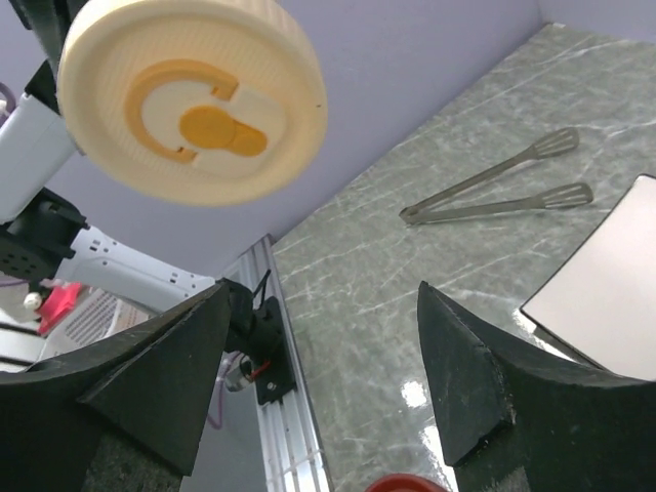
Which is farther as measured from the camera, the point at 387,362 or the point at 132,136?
the point at 387,362

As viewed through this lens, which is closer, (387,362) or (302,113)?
(302,113)

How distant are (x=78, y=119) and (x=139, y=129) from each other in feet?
0.078

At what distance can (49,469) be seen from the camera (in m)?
0.062

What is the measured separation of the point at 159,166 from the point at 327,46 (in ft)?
1.985

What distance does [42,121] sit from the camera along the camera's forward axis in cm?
34.3

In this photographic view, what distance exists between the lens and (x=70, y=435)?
0.203 feet

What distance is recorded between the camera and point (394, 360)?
529 millimetres

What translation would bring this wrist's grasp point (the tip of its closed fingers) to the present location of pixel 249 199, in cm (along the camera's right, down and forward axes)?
(-4.4, -4.4, 8.2)

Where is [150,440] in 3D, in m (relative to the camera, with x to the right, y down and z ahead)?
(-0.040, 0.043, 0.087)

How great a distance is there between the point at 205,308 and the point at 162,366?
0.031 meters

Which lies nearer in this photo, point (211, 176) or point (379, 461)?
point (211, 176)

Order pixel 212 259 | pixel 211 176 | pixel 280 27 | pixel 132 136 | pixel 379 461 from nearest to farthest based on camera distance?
pixel 280 27 → pixel 132 136 → pixel 211 176 → pixel 379 461 → pixel 212 259

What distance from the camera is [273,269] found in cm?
81.3

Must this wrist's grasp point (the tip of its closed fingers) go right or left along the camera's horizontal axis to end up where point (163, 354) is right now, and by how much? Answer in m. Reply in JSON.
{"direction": "left", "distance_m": 0.035}

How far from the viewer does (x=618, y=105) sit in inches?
21.98

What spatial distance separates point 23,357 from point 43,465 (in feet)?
6.401

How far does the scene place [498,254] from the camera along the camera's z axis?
1.740ft

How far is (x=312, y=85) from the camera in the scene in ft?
0.585

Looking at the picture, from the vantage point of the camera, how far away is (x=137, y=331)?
0.097 m

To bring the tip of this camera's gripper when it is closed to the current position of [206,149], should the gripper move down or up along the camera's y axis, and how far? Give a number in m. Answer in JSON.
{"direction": "up", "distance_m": 0.065}

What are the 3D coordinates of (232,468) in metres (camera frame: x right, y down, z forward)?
(-0.150, 0.327, 0.580)

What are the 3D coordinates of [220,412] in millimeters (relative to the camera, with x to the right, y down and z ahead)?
(-189, 279, 662)

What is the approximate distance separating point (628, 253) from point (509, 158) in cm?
22.6

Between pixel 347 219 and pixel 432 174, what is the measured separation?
175 mm

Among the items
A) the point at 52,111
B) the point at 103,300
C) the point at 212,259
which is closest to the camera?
the point at 52,111

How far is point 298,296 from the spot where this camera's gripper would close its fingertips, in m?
0.581
